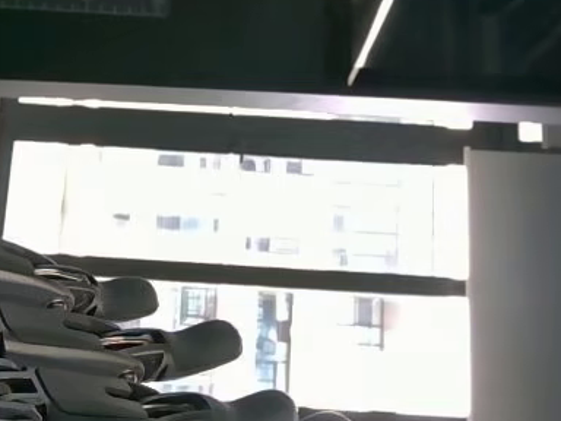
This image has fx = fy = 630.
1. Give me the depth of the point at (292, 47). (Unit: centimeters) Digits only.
40.9
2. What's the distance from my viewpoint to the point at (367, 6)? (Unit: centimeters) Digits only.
41.7
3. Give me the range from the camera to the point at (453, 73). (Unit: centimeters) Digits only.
42.0
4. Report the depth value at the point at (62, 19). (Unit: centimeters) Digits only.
39.5
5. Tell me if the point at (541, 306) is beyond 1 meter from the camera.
yes
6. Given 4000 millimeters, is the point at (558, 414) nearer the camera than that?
yes
